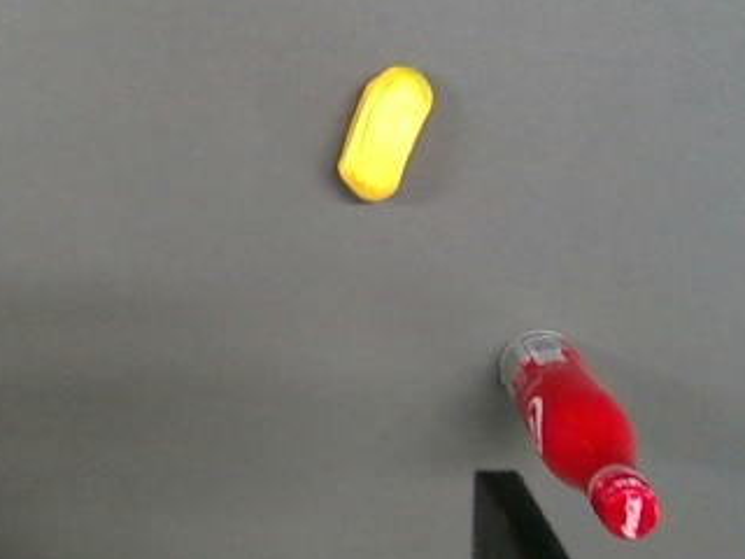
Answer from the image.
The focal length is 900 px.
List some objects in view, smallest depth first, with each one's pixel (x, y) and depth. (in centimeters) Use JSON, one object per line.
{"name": "red bottle", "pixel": [578, 429], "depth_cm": 46.3}
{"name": "yellow object", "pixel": [394, 105], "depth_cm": 52.7}

